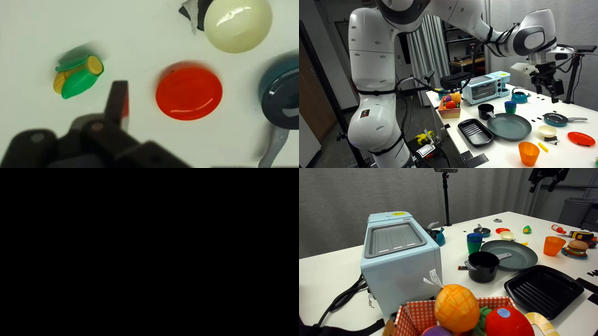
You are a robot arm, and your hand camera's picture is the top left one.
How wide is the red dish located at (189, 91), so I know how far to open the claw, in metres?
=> 0.097 m
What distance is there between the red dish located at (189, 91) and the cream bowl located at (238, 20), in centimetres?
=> 13.8 cm
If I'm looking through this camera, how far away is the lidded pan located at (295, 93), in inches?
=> 18.6 in
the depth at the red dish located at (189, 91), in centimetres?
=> 50.3 cm
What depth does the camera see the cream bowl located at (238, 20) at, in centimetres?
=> 42.0 cm
